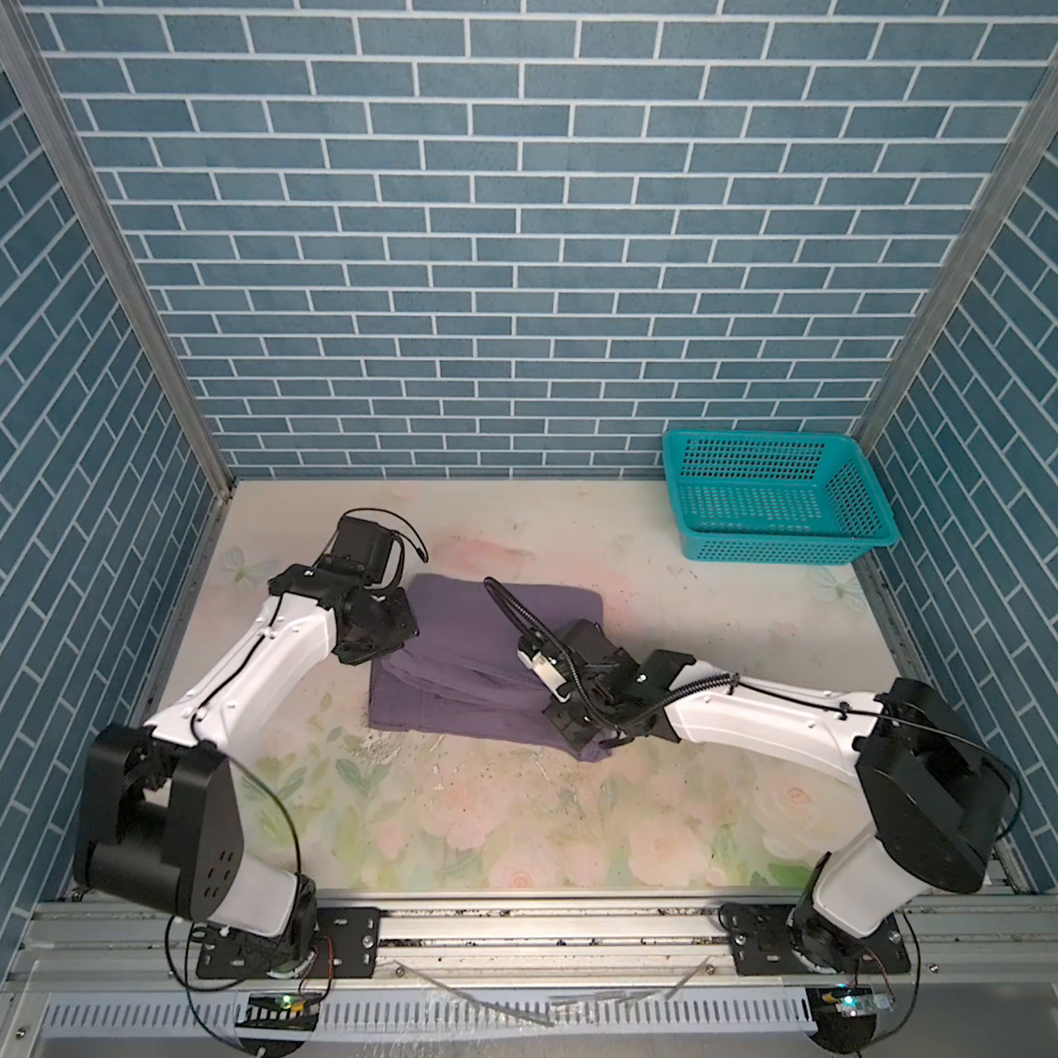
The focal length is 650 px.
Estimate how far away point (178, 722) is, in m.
0.459
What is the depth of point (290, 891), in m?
0.641
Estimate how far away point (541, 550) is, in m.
1.127
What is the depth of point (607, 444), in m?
1.206
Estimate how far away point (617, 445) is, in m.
1.216
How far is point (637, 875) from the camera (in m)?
0.804
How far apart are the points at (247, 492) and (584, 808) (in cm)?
83.4
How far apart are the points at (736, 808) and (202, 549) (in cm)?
98.6
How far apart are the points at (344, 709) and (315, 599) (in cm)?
39.9
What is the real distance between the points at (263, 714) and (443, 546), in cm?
64.3
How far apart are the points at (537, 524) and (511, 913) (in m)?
0.619
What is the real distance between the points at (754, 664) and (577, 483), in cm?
46.1
